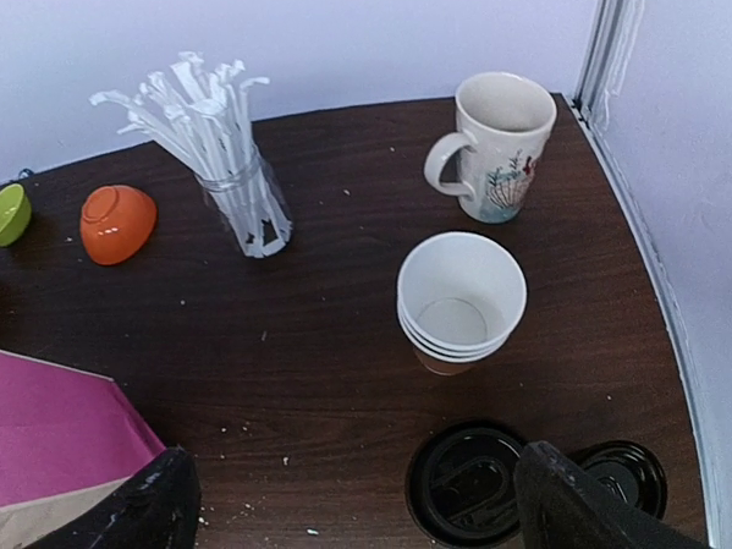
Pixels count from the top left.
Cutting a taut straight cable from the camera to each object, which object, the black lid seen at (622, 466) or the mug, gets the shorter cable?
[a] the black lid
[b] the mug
a
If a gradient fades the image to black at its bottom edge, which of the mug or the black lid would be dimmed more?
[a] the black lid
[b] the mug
a
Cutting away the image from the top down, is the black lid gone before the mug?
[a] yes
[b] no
b
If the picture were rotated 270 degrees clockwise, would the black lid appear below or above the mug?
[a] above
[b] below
a
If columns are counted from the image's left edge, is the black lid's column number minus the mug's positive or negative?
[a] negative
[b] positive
b
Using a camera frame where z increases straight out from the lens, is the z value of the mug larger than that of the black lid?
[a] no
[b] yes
b
